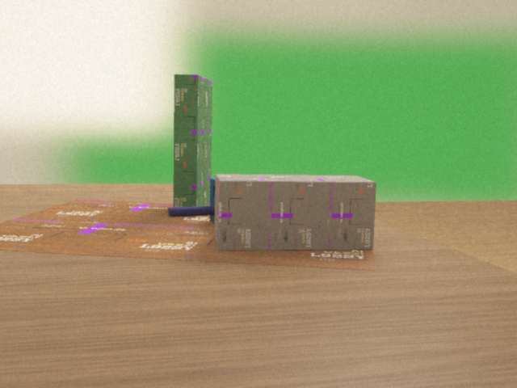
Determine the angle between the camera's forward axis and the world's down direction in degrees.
83 deg.
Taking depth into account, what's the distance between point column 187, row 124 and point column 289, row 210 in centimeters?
25.1 centimetres.
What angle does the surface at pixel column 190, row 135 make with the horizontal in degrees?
90 deg.
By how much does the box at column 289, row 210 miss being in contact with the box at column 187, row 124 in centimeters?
14.2 centimetres.
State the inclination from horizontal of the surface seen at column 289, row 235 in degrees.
90 deg.
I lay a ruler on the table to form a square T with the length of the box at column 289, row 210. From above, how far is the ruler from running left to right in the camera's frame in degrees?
82 deg.
